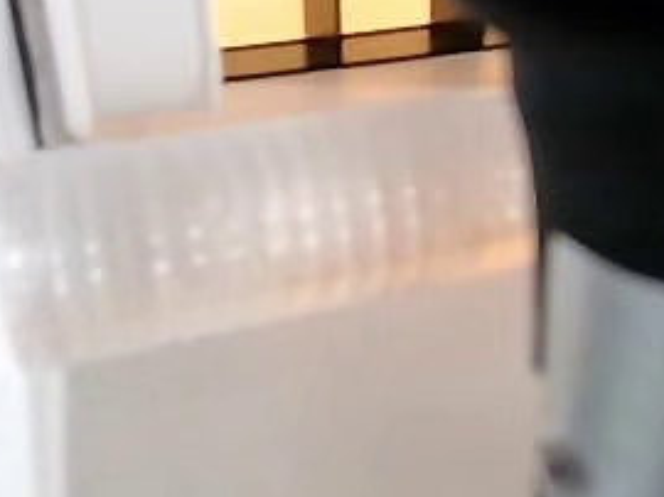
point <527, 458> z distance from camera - 10 in.
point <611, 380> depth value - 3 in.
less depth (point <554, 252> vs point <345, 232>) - Point <554, 252>.
